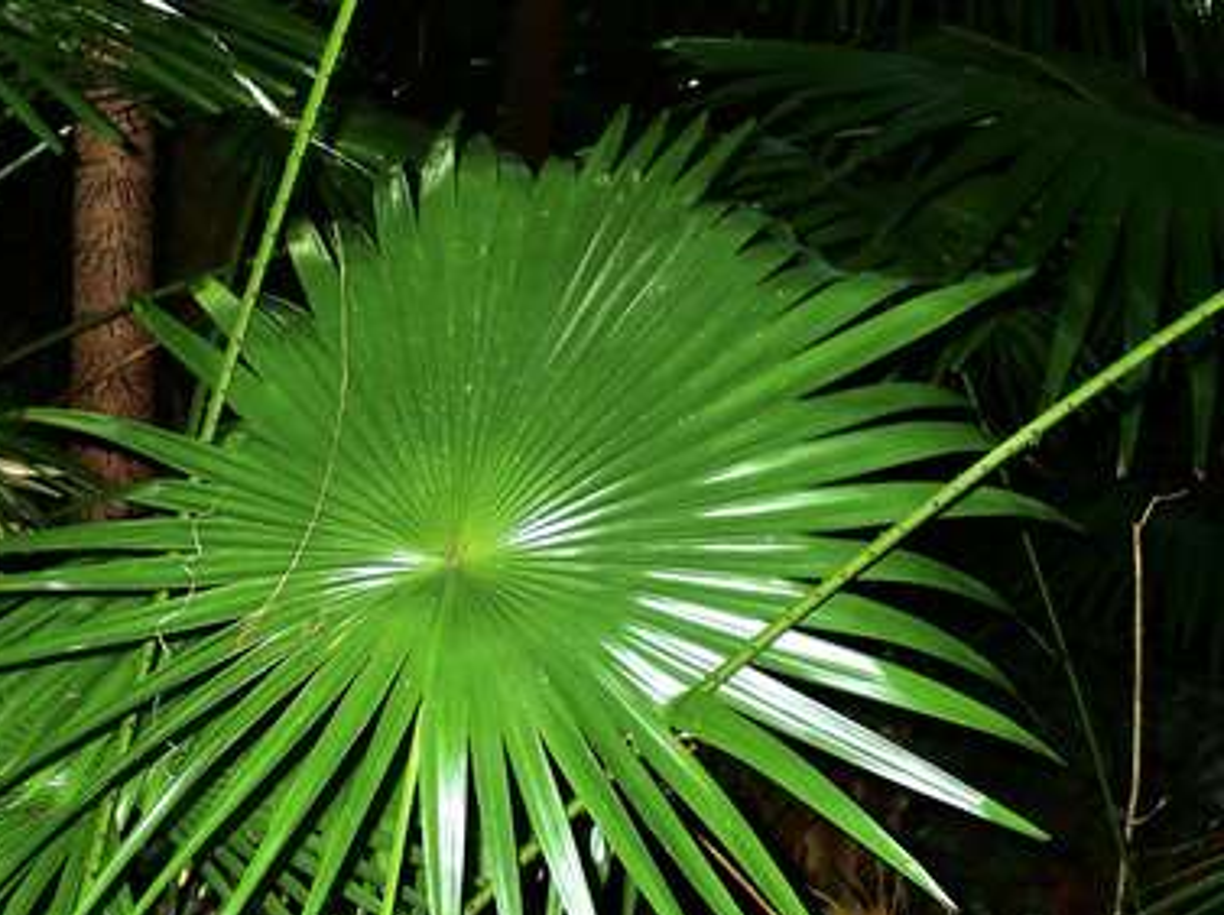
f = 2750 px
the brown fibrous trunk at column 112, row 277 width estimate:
0.11 m
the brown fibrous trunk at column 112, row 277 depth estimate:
3.90 m
